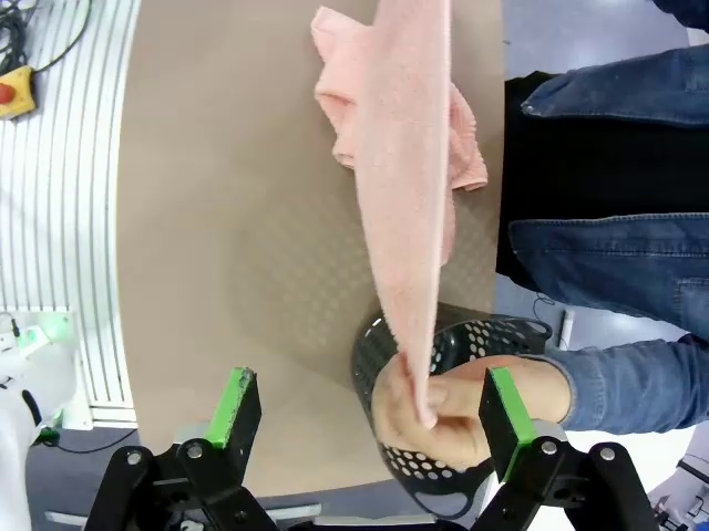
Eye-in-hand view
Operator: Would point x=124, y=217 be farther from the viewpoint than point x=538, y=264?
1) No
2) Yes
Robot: 1) No
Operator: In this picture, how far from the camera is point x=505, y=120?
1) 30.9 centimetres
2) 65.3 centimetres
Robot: 2) 65.3 centimetres
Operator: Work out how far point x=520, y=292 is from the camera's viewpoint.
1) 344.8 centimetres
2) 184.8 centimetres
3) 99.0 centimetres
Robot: 2) 184.8 centimetres
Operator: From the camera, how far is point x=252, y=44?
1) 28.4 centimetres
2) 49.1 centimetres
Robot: 2) 49.1 centimetres
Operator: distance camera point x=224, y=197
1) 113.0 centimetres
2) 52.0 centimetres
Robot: 2) 52.0 centimetres
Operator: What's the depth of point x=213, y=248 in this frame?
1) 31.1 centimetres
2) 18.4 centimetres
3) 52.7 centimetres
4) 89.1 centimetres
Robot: 3) 52.7 centimetres
